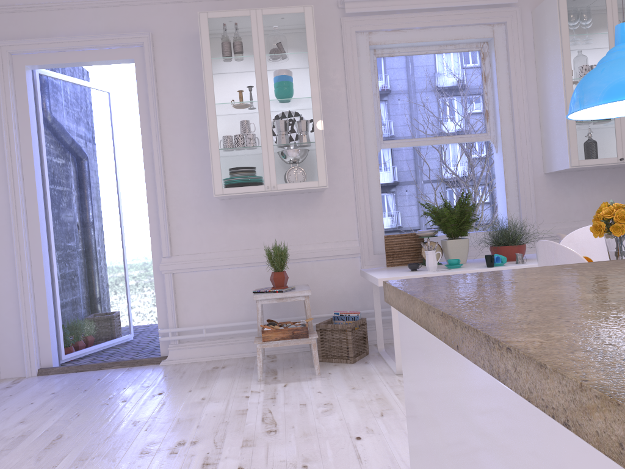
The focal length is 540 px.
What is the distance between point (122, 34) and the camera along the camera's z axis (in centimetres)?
413

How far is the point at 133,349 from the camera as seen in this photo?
488 centimetres

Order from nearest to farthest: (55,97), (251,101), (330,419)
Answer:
(330,419)
(251,101)
(55,97)

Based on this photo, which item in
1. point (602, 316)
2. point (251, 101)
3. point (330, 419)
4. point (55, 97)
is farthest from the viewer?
point (55, 97)

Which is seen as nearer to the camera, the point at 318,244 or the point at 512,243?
the point at 512,243

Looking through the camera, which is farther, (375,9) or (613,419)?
(375,9)

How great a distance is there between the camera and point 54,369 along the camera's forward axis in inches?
164

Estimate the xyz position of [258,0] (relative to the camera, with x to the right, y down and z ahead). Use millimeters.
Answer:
(-422, -1826, 4233)

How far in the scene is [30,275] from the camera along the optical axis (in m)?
4.17

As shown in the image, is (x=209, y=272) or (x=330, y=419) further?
(x=209, y=272)

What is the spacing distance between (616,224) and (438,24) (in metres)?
2.54

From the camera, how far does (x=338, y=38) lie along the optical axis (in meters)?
4.28

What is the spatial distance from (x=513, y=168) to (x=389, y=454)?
2918mm

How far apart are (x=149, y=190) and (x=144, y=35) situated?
1186mm

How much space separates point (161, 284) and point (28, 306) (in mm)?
1001

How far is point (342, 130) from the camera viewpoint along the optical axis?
4286 mm

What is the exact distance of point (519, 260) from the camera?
344cm

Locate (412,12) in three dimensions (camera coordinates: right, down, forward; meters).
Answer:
(0.79, -1.77, 4.31)

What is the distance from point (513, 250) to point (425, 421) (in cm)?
295

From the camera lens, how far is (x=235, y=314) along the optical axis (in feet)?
14.0

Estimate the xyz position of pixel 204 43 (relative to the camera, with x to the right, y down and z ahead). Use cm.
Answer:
(-76, -135, 382)

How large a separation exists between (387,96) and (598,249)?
2.09 metres

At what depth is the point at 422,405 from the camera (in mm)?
919
